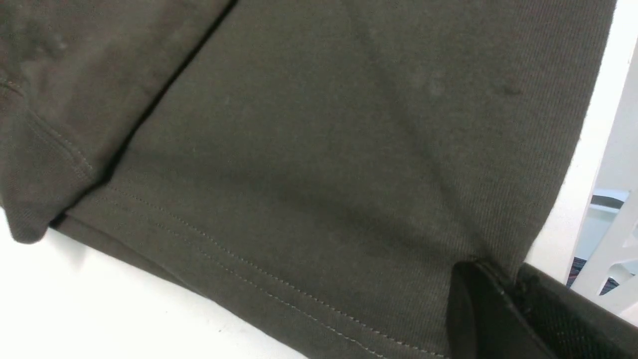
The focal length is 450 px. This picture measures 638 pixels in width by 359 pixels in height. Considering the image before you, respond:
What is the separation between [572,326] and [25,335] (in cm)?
28.7

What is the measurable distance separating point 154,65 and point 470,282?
0.610 ft

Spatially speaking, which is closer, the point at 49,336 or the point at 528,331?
the point at 528,331

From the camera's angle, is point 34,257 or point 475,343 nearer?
point 475,343

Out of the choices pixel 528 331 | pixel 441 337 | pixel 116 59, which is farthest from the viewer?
pixel 116 59

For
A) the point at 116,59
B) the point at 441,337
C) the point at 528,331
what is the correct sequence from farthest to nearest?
the point at 116,59 > the point at 441,337 > the point at 528,331

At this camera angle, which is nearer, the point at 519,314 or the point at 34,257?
the point at 519,314

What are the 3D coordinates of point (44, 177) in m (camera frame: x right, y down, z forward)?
(-0.139, -0.004, 0.228)

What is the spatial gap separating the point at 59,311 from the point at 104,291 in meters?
0.03

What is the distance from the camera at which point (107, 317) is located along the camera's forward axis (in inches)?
10.04

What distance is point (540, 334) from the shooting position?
3.47 inches

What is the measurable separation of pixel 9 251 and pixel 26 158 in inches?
2.51

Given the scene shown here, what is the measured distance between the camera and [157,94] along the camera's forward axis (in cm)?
22.5

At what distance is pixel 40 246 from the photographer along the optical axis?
9.96 inches

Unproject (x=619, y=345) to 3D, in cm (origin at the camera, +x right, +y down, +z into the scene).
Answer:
(5.2, 2.8, 7.8)

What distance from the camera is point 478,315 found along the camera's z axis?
94 millimetres

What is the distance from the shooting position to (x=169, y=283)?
9.81 inches

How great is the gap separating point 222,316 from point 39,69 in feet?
0.53

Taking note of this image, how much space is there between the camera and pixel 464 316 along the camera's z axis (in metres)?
0.10

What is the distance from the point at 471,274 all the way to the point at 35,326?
259 millimetres

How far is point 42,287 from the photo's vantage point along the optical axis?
0.26m

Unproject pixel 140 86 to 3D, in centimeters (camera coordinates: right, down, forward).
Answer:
(-8.9, -4.9, 22.5)

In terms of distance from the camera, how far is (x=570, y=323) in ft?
0.29
